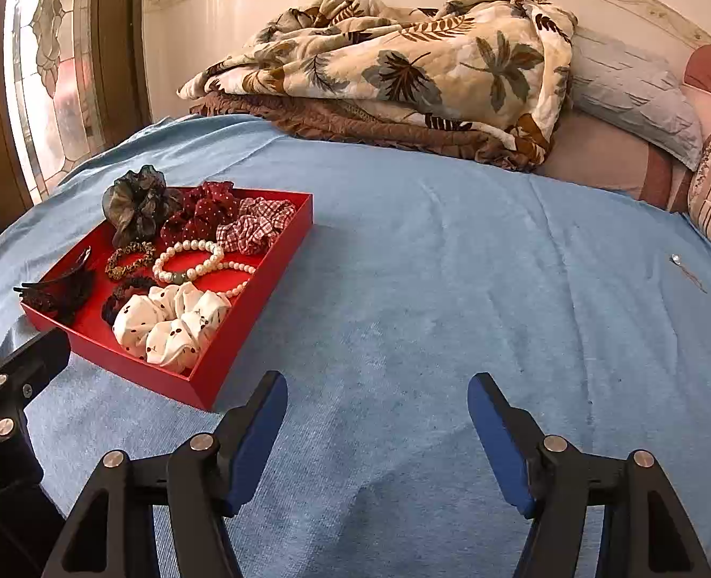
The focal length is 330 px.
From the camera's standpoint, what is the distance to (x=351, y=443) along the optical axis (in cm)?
16.9

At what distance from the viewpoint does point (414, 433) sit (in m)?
0.174

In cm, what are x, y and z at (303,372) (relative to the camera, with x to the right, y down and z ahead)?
(-3.4, 5.4, 20.6)

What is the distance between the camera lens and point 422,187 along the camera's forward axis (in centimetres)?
42.9

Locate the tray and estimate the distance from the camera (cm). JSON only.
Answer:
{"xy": [238, 321], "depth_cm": 20.8}

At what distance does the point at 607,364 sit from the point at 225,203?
0.369m

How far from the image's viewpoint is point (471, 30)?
17.10 inches

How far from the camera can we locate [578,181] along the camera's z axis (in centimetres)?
52.2

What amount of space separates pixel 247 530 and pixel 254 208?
10.97 inches

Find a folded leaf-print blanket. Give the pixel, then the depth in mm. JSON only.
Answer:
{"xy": [409, 76], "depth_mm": 471}

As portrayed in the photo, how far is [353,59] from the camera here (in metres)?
0.496

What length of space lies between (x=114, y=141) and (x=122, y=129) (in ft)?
0.189

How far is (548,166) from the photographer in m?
0.529

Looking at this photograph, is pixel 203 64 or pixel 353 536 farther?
pixel 203 64

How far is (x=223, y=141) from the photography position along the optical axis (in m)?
0.577

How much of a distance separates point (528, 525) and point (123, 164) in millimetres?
813

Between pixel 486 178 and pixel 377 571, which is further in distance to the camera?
pixel 486 178

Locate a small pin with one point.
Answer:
(684, 271)

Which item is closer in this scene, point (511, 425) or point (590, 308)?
point (511, 425)

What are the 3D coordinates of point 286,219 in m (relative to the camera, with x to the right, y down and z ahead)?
(-0.066, -0.066, 0.306)
